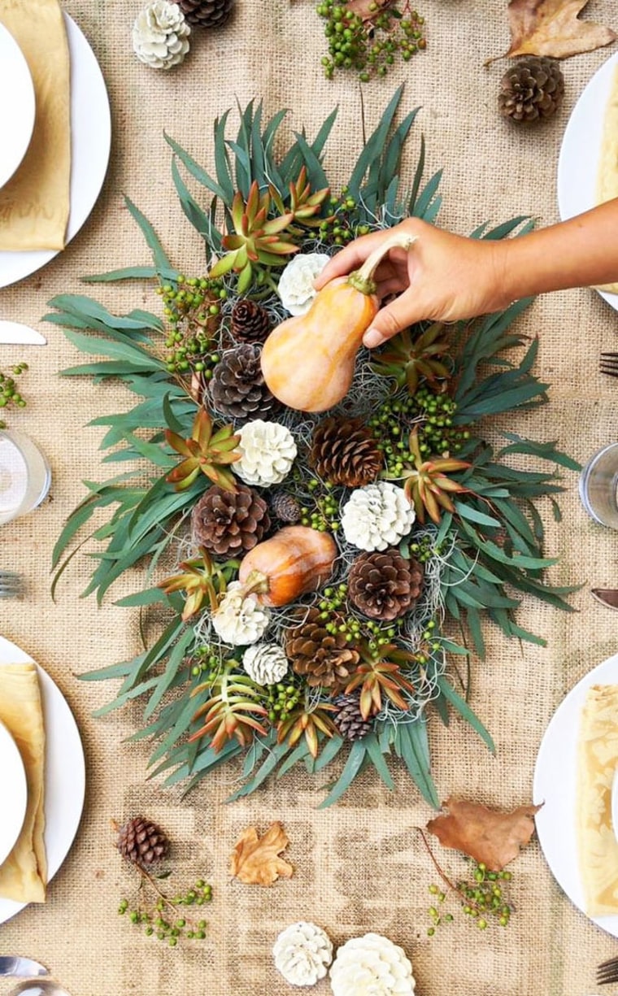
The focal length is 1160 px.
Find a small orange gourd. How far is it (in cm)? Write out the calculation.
Position in the image: (325, 337)
Edge pixels: (283, 403), (397, 234)
Apparent size = √((397 − 283)² + (403 − 234)²) = 204 px
True size ≈ 16.2 cm
Depth = focal length × true size ÷ apparent size = 1160 × 16.2 ÷ 204 = 92.1 cm
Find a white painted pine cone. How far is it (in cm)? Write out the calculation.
Position in the image: (376, 516)
Edge pixels: (344, 534), (406, 499)
Apparent size = √((406 − 344)² + (534 − 499)²) = 71 px
True size ≈ 6.1 cm
Depth = focal length × true size ÷ apparent size = 1160 × 6.1 ÷ 71 = 99.7 cm
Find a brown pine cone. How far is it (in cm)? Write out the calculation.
Position in the image: (320, 652)
Edge pixels: (296, 627), (345, 681)
Apparent size = √((345 − 296)² + (681 − 627)²) = 73 px
True size ≈ 6.4 cm
Depth = focal length × true size ÷ apparent size = 1160 × 6.4 ÷ 73 = 101.7 cm
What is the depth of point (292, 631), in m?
0.999
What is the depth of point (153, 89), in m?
1.055
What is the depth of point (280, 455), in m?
0.958
